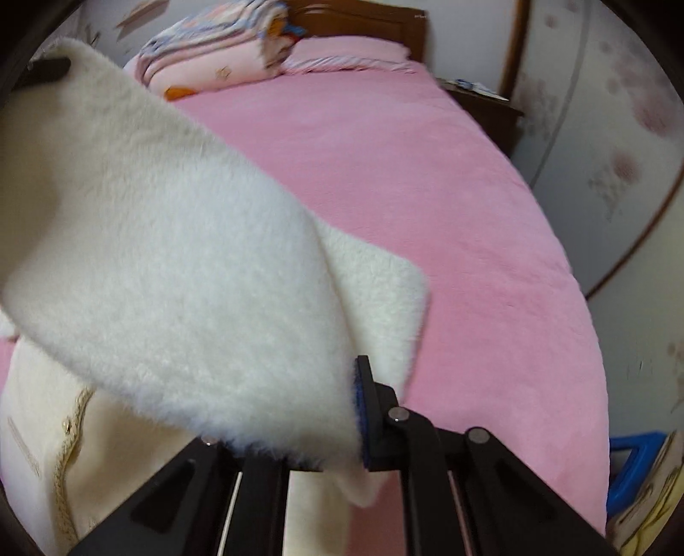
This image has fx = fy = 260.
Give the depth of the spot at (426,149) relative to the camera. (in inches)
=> About 15.6 inches.
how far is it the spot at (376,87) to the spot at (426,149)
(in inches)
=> About 20.5 inches.
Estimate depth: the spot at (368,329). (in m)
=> About 0.196 meters.
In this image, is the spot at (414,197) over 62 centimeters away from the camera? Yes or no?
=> No.
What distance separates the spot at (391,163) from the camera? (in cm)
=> About 35.9 centimeters.
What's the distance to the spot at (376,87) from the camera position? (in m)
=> About 0.671 meters.
